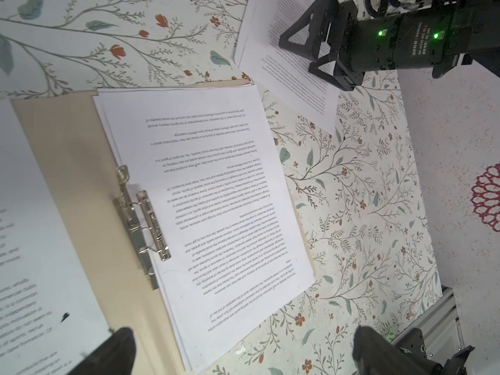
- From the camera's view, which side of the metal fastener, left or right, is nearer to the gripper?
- Right.
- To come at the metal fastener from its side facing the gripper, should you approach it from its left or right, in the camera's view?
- Right.
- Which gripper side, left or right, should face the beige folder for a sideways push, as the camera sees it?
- Left.
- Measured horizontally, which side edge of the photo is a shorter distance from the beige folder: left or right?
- Left.
